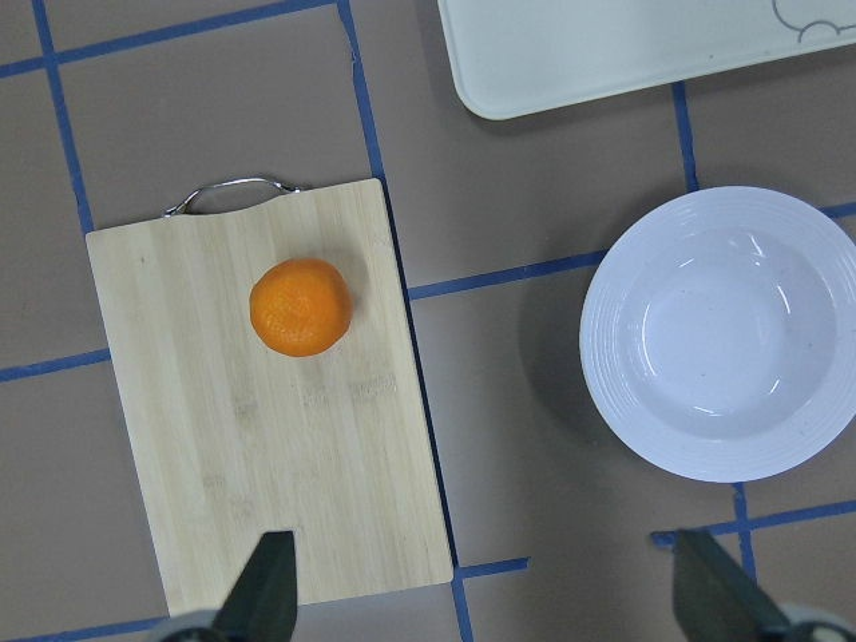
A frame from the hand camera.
will need to grip the orange, how wide is it
(Unit: inches) Round it. Answer in JSON.
=> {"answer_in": 3}
Depth to the orange, please. (Unit: inches) Round it. Answer in JSON.
=> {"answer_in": 17}
